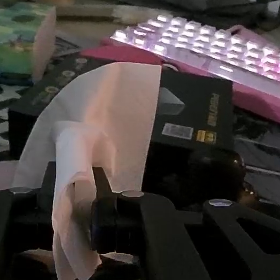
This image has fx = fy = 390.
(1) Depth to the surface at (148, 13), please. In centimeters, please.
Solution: 50.5 centimeters or so.
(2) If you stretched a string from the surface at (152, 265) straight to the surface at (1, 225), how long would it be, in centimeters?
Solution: I'd say 3.2 centimeters.
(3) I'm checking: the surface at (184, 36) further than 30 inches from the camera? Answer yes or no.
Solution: no
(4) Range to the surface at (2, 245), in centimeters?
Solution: Close to 7.2 centimeters.
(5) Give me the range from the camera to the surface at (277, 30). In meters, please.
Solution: Estimated at 0.552 meters.
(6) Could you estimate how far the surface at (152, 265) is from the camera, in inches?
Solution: It's 2.7 inches away.
